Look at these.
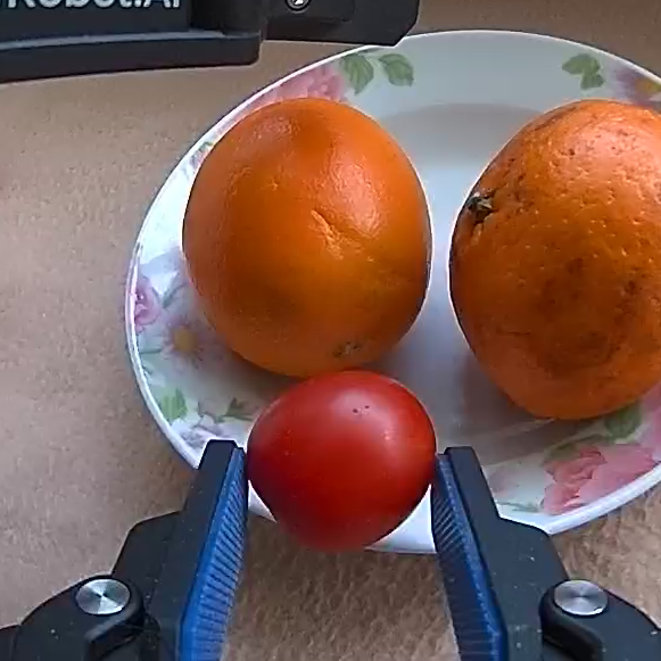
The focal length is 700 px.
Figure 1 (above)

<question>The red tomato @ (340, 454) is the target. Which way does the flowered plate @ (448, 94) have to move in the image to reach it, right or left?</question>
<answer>left</answer>
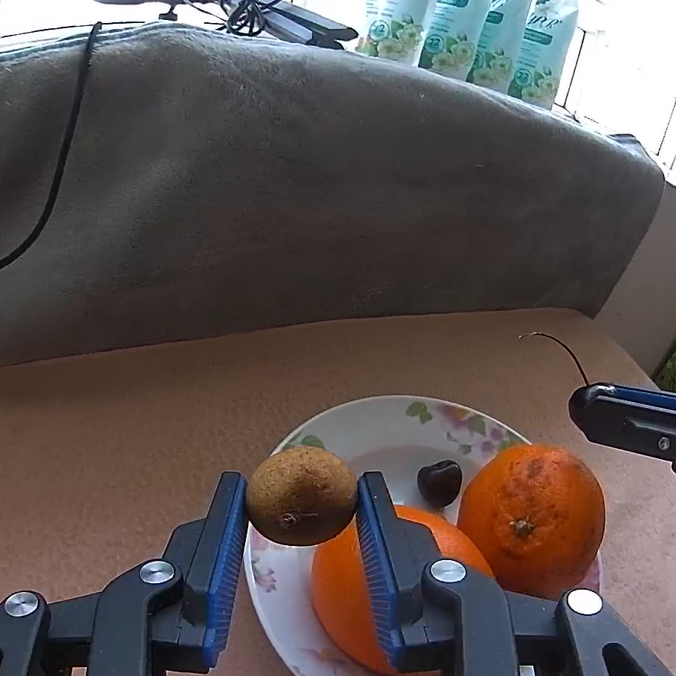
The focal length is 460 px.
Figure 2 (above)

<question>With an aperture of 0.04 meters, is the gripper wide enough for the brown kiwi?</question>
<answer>yes</answer>
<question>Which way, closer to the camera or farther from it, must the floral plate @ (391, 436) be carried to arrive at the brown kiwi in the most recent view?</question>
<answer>closer</answer>
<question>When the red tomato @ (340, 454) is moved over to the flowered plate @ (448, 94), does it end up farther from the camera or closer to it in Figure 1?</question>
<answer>farther</answer>
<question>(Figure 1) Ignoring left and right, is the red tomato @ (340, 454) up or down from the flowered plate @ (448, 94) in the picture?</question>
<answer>down</answer>
